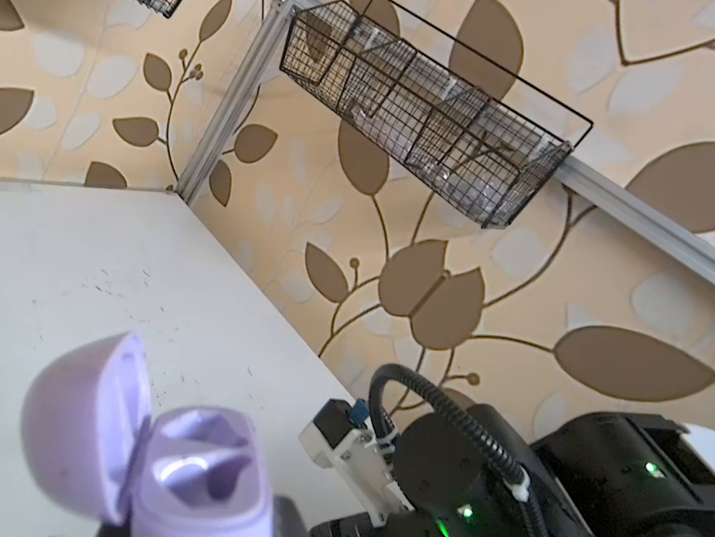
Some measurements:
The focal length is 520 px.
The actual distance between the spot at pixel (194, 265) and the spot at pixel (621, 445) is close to 60 centimetres.
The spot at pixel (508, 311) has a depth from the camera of 81 centimetres.
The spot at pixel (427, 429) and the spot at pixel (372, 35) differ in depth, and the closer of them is the spot at pixel (427, 429).
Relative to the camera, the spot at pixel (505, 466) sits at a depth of 33 centimetres.
